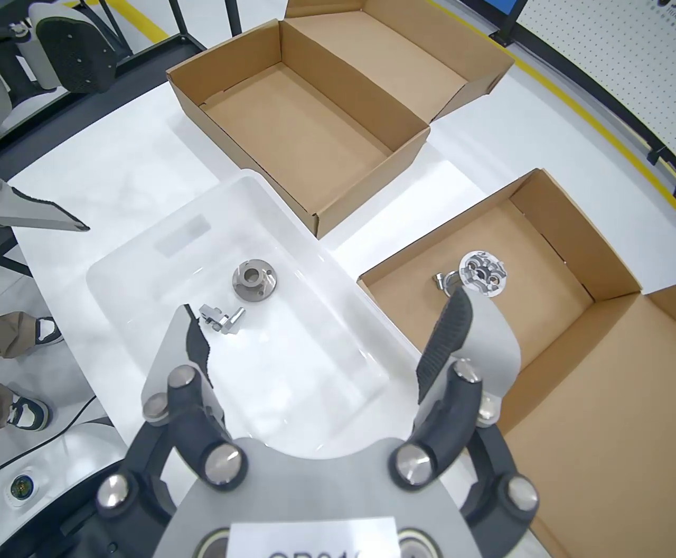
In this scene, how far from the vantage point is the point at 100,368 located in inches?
11.65

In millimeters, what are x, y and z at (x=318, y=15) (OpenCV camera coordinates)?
(-20, -462, 398)

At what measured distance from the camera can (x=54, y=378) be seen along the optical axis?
854 mm

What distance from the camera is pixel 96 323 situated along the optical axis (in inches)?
12.16

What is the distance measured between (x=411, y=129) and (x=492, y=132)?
1351mm

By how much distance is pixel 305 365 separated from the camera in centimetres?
30.9

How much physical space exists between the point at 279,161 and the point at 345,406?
35.3 cm

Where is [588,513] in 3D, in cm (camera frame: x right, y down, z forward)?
(22.9, 20.3, 19.3)

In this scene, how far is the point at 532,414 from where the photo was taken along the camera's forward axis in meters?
0.24

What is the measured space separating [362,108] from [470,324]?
0.42 meters

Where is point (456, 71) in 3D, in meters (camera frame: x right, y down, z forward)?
(0.219, -0.365, 0.405)

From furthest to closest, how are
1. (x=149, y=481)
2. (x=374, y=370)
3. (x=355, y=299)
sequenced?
(x=374, y=370) > (x=355, y=299) > (x=149, y=481)

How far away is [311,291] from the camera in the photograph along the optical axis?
333 mm

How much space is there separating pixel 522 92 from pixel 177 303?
209.6 cm

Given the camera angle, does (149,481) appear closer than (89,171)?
Yes

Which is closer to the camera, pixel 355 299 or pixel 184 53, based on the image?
pixel 355 299

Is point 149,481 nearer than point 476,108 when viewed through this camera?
Yes

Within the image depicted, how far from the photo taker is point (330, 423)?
0.29 m

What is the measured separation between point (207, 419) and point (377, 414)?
274 mm

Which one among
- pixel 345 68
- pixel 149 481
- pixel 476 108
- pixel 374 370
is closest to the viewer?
pixel 149 481

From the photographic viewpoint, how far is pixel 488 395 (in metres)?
0.08

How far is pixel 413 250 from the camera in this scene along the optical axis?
12.62 inches

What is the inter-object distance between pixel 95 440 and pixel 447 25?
3.422ft
